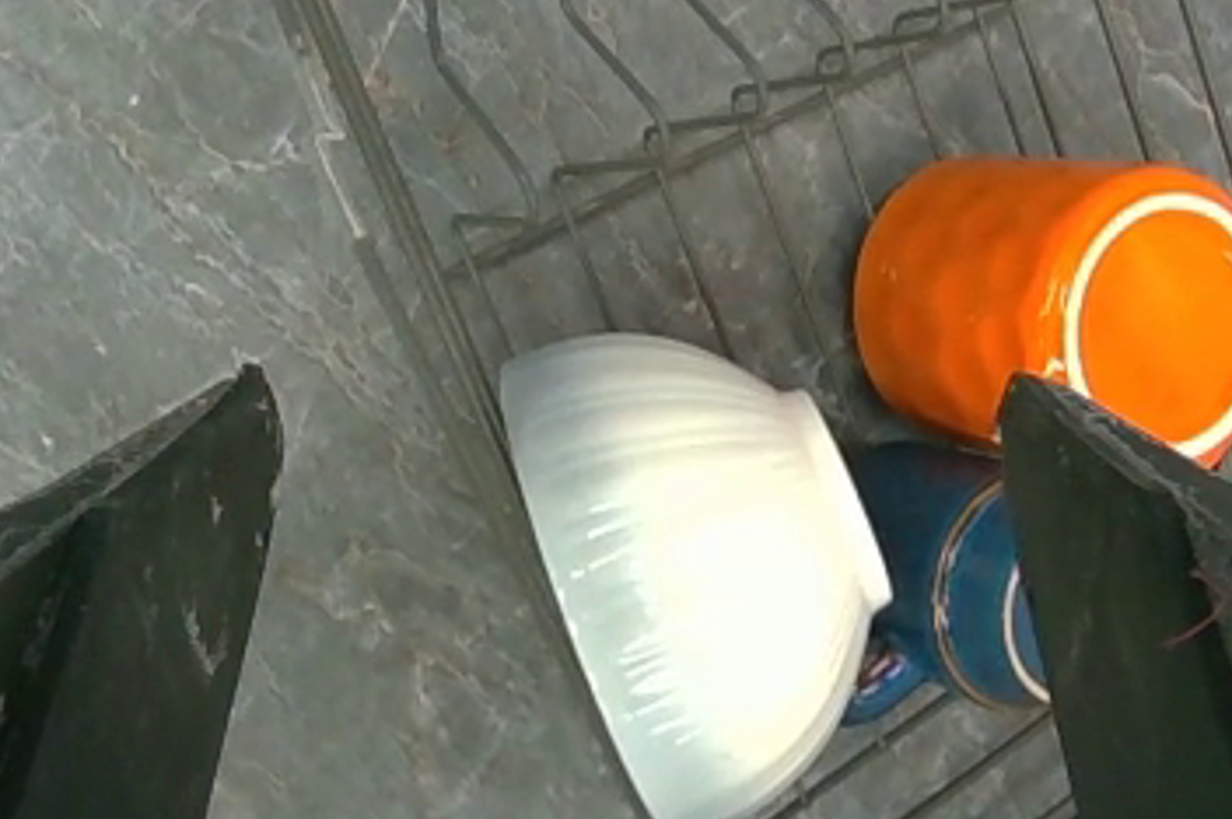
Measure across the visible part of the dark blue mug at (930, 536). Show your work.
Real size ~ 6.8 cm
Edge pixels: (922, 444), (945, 688)
Size in the image = sqrt((945 - 922)**2 + (688 - 444)**2) = 245 px
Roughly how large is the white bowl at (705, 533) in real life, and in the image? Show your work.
Real size ~ 10.1 cm
Edge pixels: (625, 338), (795, 775)
Size in the image = sqrt((795 - 625)**2 + (775 - 338)**2) = 469 px
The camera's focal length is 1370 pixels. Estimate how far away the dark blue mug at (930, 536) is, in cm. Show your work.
Depth = focal length * real size / size in the image = 1370 * 6.8 / 245 = 38.0 cm
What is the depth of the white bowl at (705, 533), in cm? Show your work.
Depth = focal length * real size / size in the image = 1370 * 10.1 / 469 = 29.5 cm
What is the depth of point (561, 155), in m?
0.394
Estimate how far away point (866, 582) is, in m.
0.306
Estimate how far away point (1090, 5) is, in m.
0.475
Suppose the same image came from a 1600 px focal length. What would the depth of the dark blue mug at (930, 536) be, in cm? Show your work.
Depth = focal length * real size / size in the image = 1600 * 6.8 / 245 = 44.4 cm
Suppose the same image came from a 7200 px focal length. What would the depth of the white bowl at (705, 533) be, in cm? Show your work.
Depth = focal length * real size / size in the image = 7200 * 10.1 / 469 = 155.1 cm
